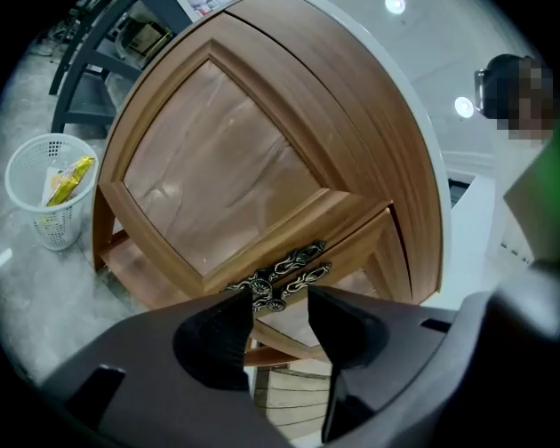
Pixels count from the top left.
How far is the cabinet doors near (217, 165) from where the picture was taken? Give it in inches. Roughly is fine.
approx. 4 in
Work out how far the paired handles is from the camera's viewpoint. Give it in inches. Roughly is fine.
approx. 5 in
